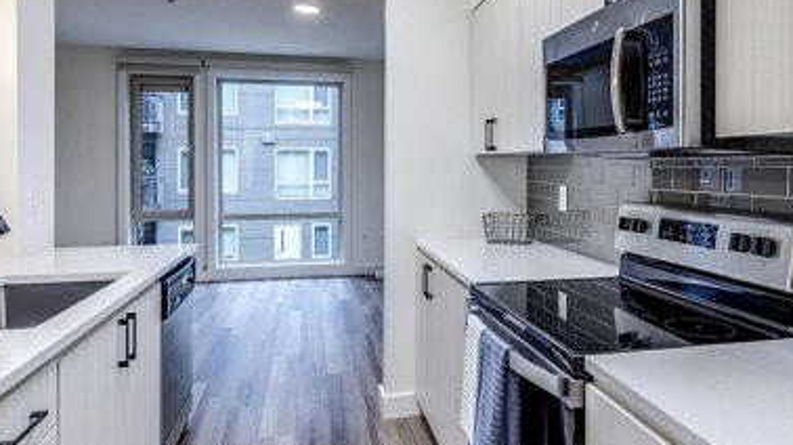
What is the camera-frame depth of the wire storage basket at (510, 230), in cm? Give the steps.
Edges: (482, 222), (537, 224)
Actual size across the line of sight ≈ 26.5 cm
Size in pixels = √((537 − 482)² + (224 − 222)²) = 55 px
Focal length ≈ 600 px
Distance from the camera = focal length × actual size / size in pixels = 600 × 26.5 / 55 = 289.1 cm
